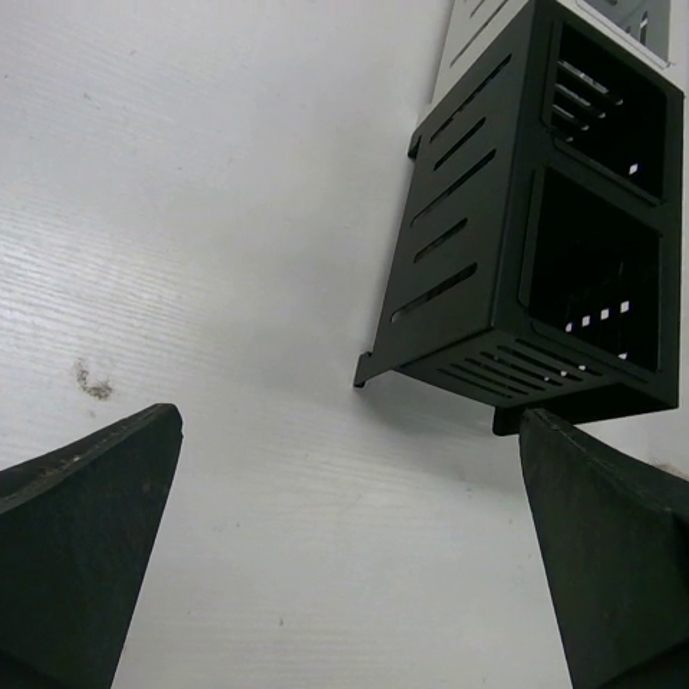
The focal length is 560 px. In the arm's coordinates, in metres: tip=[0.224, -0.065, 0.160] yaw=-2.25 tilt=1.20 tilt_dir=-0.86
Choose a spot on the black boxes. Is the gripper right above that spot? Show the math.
Black boxes: at (547, 273)
Going straight down, the gripper lands at: (225, 462)
Gap right in the image: about 0.168 m
Gap up in the image: about 0.112 m
Image right, in the arm's axes = (cos(yaw), sin(yaw)) = (cos(-2.25), sin(-2.25)) = (-0.628, -0.778)
Image up, in the arm's axes = (-sin(yaw), cos(yaw)) = (0.778, -0.628)
Move = gap right * image right + gap up * image up = 0.168 * (-0.628, -0.778) + 0.112 * (0.778, -0.628) = (-0.018, -0.201) m
Goal = tip + move = (0.224, -0.065) + (-0.018, -0.201) = (0.206, -0.266) m
Distance to move = sqrt((-0.018)^2 + (-0.201)^2) = 0.202 m
Lined up (within 0.02 m)? 0.202 >= 0.02, so no
